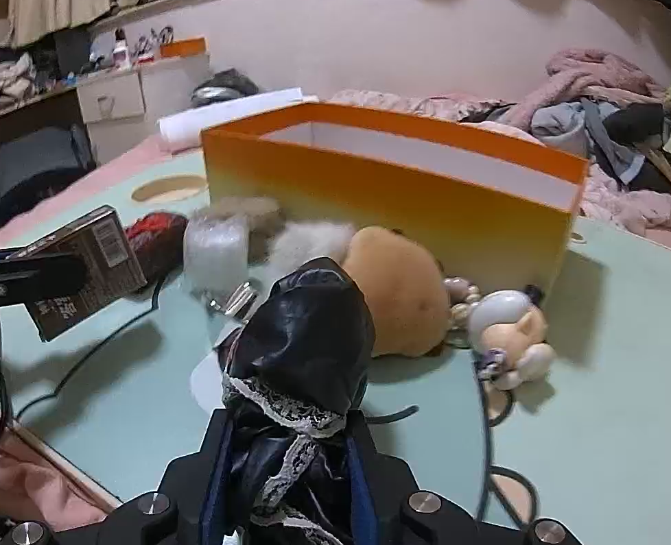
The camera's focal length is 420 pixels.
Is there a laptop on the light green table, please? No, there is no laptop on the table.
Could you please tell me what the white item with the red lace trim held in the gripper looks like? The item held in the gripper is actually black and shiny, and its lace trim is white.
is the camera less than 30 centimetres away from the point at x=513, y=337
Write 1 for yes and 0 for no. 1
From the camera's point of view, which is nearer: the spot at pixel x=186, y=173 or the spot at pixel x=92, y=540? That's the spot at pixel x=92, y=540.
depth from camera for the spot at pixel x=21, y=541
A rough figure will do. Around 5 centimetres.
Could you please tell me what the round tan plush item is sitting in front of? An orange and yellow open box
